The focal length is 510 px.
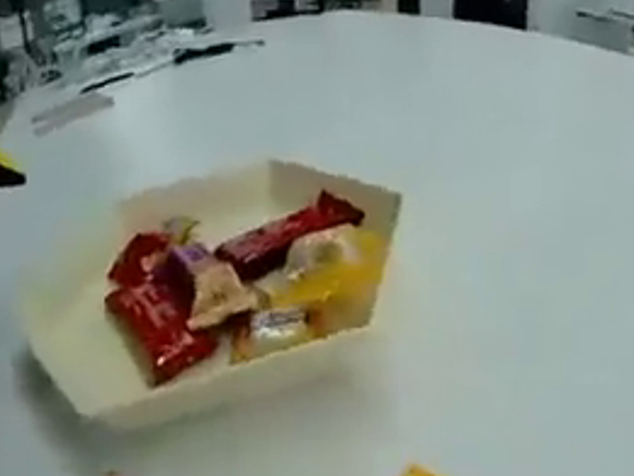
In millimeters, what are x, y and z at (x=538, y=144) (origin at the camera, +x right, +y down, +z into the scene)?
(196, -92, 433)

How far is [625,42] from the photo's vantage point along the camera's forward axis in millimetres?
2783

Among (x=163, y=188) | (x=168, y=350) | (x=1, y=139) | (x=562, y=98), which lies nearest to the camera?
(x=168, y=350)

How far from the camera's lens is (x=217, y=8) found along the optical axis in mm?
5876

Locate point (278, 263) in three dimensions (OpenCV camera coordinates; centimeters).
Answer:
(-2.1, 1.4, 28.2)

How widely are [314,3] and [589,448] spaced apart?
6377mm

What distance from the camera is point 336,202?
0.32m

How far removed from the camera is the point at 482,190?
1.173 ft

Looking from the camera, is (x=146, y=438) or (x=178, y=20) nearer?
(x=146, y=438)

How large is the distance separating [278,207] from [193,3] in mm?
6510

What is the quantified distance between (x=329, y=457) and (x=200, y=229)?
0.648 feet

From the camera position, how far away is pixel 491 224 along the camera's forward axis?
1.027ft

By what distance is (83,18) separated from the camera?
5521 mm

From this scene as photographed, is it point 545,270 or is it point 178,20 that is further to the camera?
point 178,20

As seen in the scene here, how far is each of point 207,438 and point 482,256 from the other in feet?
0.59

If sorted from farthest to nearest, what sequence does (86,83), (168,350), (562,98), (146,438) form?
1. (86,83)
2. (562,98)
3. (168,350)
4. (146,438)

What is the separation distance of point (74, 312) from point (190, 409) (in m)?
0.13

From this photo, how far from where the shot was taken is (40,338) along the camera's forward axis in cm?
23.5

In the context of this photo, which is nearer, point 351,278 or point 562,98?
point 351,278

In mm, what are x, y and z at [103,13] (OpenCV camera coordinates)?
(-2724, -2890, 5594)

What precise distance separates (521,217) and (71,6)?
6719mm

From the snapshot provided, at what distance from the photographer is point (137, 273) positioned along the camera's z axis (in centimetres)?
28.3

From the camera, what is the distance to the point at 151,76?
101.6cm
